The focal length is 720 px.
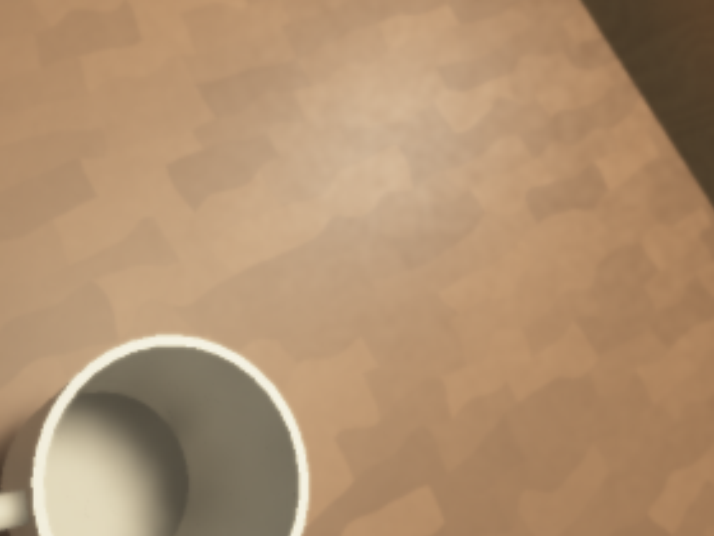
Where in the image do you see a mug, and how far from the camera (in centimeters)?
(149, 483), 29.6 centimeters

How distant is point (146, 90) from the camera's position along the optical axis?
0.354 m

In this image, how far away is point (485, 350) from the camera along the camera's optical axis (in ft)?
1.364

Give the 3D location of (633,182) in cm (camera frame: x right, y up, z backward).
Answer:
(17.2, 5.6, -51.9)

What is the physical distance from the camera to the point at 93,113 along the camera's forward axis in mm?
335

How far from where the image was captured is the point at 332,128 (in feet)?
1.337

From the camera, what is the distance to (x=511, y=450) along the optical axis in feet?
1.328

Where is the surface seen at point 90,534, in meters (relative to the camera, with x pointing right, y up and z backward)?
(-0.108, -0.109, -0.278)

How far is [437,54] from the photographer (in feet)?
1.528

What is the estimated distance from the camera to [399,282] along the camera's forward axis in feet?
1.312

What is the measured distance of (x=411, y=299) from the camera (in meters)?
0.401
